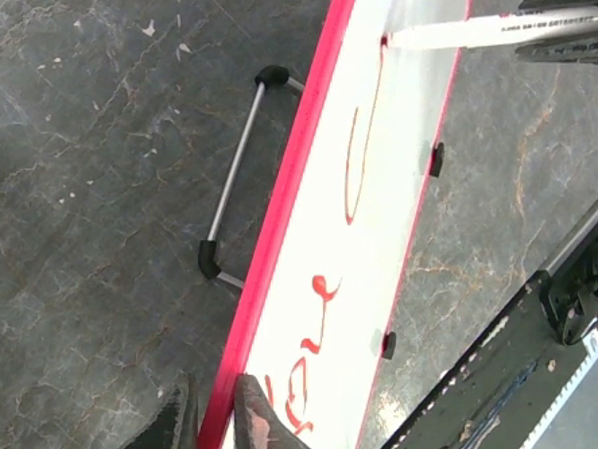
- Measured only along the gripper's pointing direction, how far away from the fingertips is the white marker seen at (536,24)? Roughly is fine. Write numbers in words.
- Twelve centimetres
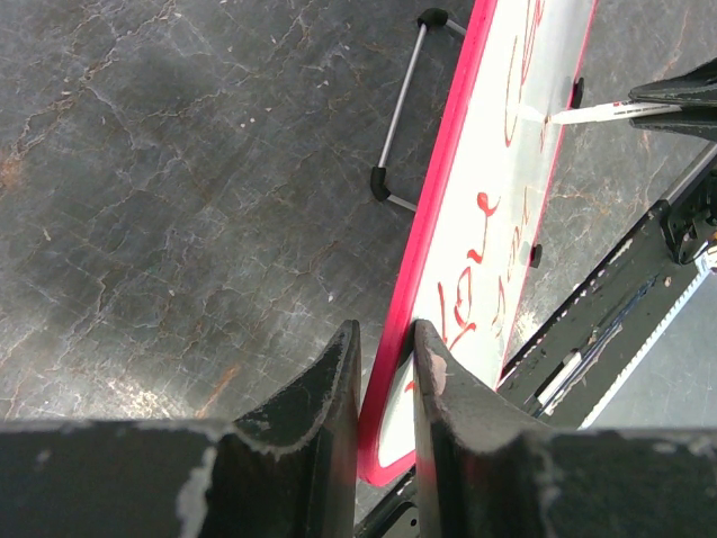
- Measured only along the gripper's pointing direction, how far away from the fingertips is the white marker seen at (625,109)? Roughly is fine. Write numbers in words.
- Eighteen centimetres
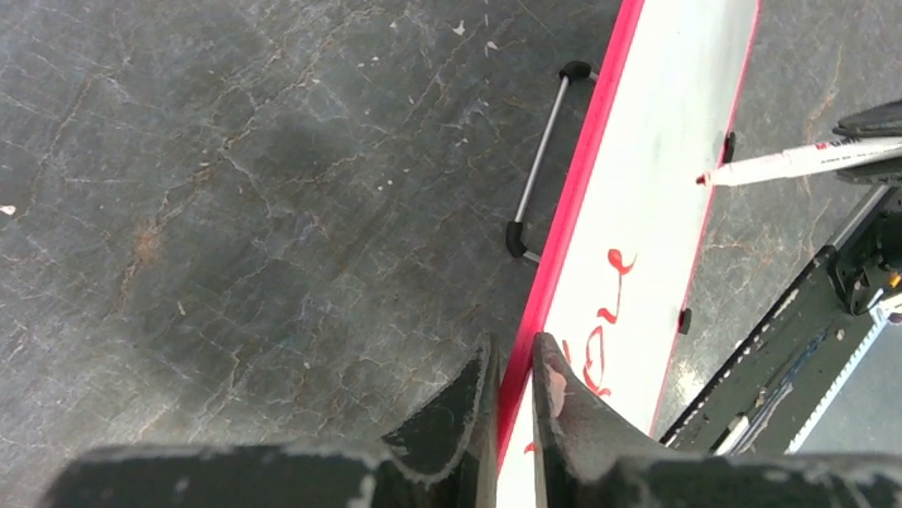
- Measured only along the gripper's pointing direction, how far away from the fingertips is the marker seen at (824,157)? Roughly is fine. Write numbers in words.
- Seven centimetres
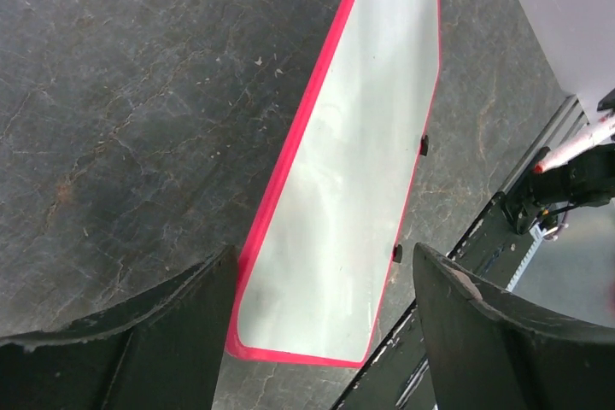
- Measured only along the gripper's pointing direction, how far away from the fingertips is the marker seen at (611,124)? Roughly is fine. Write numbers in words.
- Six centimetres
